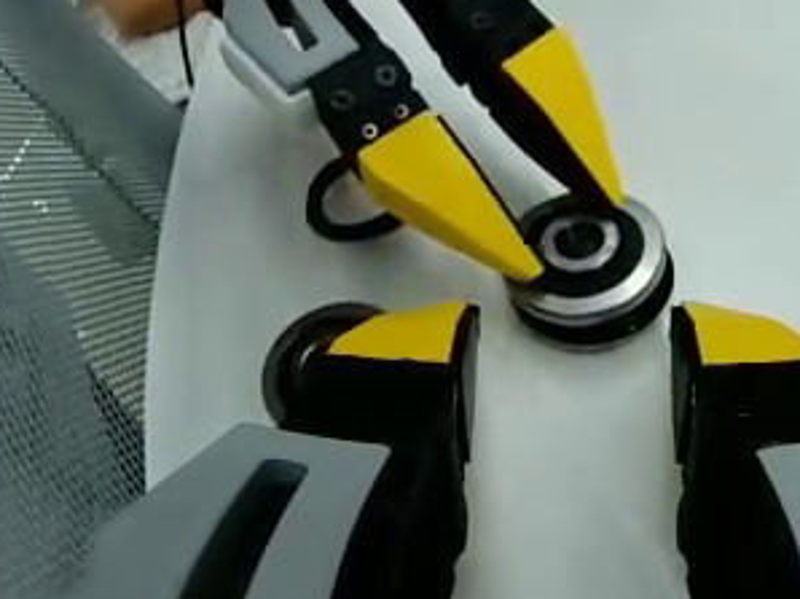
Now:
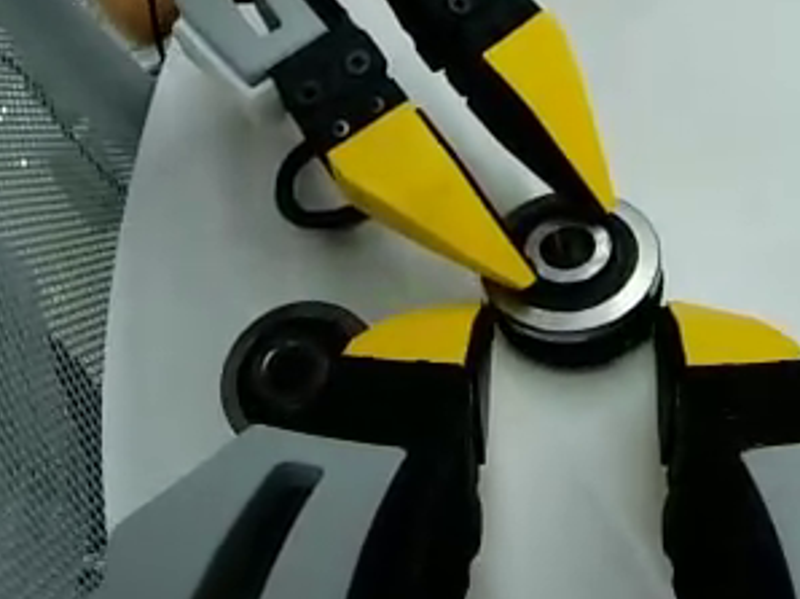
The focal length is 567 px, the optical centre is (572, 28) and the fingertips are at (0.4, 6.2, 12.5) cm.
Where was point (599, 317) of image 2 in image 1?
[607, 301]
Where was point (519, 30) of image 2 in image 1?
[534, 44]
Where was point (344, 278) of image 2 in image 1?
[376, 280]
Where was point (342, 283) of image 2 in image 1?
[373, 285]
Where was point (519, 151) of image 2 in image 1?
[536, 155]
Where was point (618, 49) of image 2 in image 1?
[626, 60]
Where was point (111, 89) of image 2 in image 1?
[137, 124]
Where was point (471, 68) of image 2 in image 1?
[492, 79]
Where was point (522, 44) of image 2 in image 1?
[537, 56]
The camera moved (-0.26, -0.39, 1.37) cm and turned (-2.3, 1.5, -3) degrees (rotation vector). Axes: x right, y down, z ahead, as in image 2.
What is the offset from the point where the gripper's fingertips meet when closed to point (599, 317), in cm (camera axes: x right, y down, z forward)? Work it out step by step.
Match in image 1: (607, 301)
Lens distortion: too large to triangulate
Depth by eye ≈ 11.0 cm
Right of the camera ≈ 0.6 cm
Down from the camera ≈ 6.2 cm
From the fingertips = (right, down, depth) - fingertips = (0.6, 6.2, 11.0) - (0.4, 6.2, 12.5) = (0.2, 0.0, -1.5) cm
Between the fingers? yes
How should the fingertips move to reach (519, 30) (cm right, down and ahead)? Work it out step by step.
Match in image 1: (534, 44)
Lens distortion: too large to triangulate
Depth by eye ≈ 13.4 cm
Right of the camera = (x - centre x) · depth / focal length = (519 - 572) · 13.4 / 567 = -1.3 cm
Down from the camera = (y - centre y) · depth / focal length = (30 - 28) · 13.4 / 567 = 0.0 cm
From the fingertips = (right, down, depth) - fingertips = (-1.3, 0.0, 13.4) - (0.4, 6.2, 12.5) = (-1.7, -6.2, 0.9) cm
Between the fingers? no
